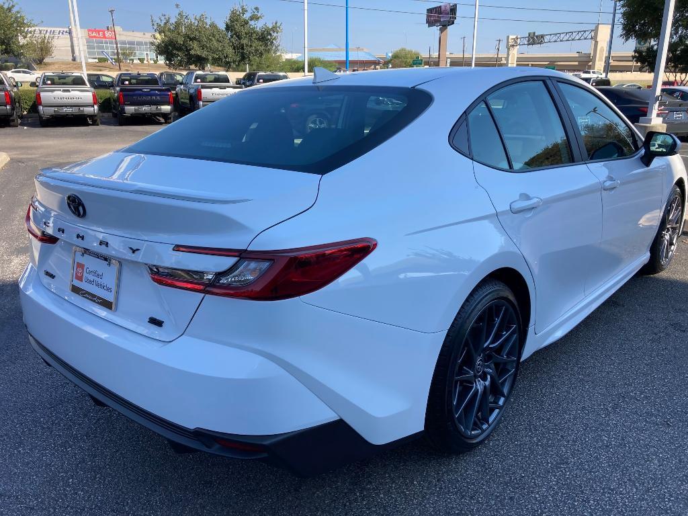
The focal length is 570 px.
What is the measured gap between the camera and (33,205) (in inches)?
97.0

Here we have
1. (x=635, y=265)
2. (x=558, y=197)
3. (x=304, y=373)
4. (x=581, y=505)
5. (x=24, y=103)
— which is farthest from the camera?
(x=24, y=103)

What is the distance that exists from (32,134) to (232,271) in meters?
17.8

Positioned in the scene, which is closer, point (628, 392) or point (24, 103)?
point (628, 392)

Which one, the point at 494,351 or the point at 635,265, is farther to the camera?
the point at 635,265

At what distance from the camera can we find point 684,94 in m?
16.9

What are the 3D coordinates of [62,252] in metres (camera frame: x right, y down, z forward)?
(-1.12, -0.02, 2.26)

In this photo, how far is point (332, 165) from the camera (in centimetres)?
203

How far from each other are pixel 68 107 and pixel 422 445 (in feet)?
62.0

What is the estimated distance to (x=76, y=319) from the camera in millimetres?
2129

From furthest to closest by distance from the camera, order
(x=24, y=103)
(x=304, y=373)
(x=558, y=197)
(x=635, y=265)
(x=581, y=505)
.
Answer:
(x=24, y=103) > (x=635, y=265) > (x=558, y=197) > (x=581, y=505) > (x=304, y=373)

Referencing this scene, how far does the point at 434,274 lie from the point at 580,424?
138 cm

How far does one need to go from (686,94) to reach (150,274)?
62.9ft

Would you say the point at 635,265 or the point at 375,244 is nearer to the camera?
the point at 375,244

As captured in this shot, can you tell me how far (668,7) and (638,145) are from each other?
788cm

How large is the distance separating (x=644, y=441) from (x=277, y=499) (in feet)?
5.62

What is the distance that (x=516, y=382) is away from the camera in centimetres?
321

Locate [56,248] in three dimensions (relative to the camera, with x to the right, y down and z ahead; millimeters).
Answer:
(-1160, -37, 2295)

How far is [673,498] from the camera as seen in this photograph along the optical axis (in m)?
2.29

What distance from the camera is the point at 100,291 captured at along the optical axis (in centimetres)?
206

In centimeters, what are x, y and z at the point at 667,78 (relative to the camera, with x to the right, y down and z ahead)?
(2588, -1438, 4547)

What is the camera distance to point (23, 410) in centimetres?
293

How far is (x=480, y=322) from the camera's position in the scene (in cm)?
242
